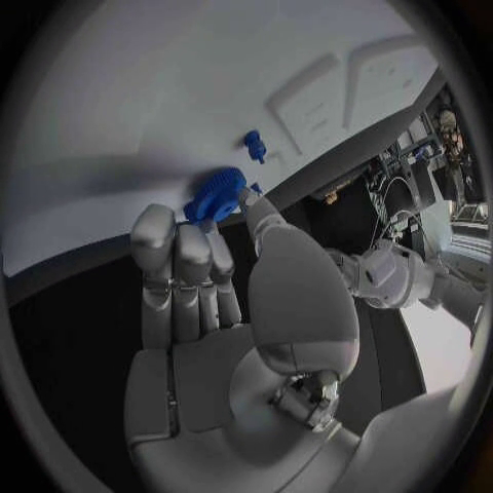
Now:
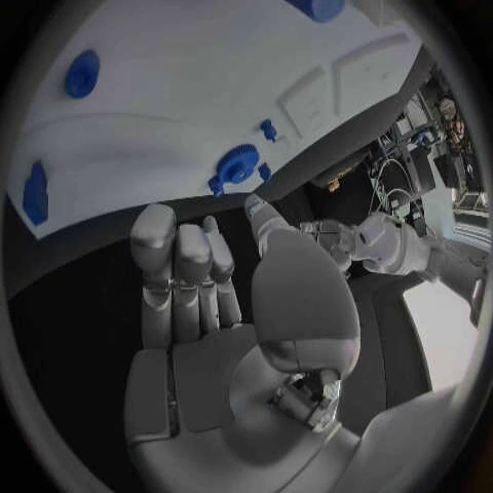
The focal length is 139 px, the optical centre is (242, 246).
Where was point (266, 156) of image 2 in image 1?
[254, 179]
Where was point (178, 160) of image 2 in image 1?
[133, 192]
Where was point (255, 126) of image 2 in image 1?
[237, 141]
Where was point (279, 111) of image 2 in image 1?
[271, 117]
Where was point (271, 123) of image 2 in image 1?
[260, 137]
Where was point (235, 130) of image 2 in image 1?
[206, 148]
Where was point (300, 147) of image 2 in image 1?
[299, 164]
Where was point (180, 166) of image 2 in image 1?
[139, 198]
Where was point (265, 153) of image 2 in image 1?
[253, 176]
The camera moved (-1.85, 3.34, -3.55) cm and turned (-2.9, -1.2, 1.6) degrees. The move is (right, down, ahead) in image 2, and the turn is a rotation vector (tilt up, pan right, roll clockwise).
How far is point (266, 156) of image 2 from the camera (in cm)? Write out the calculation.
In image 1: (254, 179)
Lens distortion: too large to triangulate
Estimated depth: about 20.3 cm
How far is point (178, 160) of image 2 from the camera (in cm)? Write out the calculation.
In image 1: (133, 192)
Lens distortion: too large to triangulate
Estimated depth: about 11.9 cm
